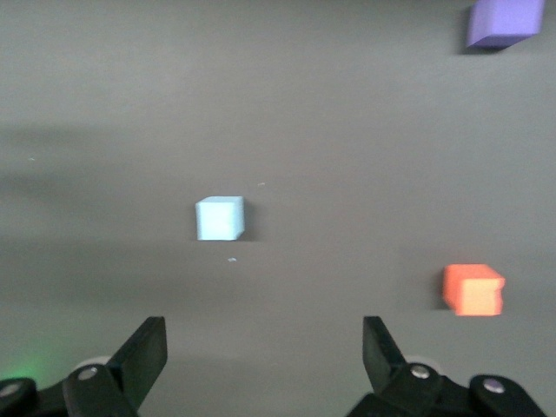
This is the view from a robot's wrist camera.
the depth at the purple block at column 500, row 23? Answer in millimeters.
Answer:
452 mm
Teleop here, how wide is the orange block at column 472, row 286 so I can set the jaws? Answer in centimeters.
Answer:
8.9 cm
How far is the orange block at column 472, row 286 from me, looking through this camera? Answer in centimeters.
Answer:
52.7 cm
